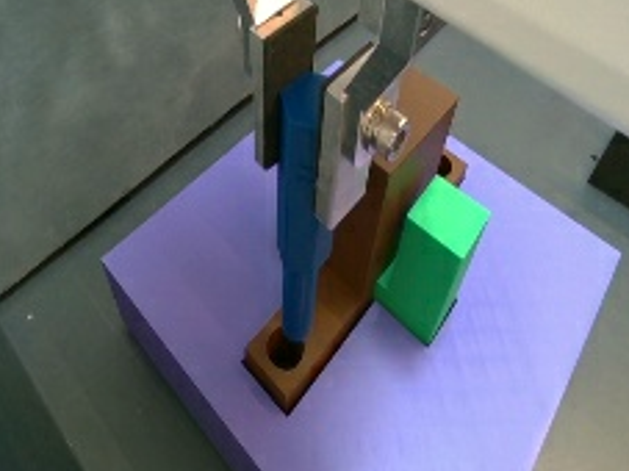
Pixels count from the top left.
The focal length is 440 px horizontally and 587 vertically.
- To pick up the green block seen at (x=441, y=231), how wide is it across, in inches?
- 1.2 inches.
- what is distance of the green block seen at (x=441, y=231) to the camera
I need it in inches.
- 8.0 inches.
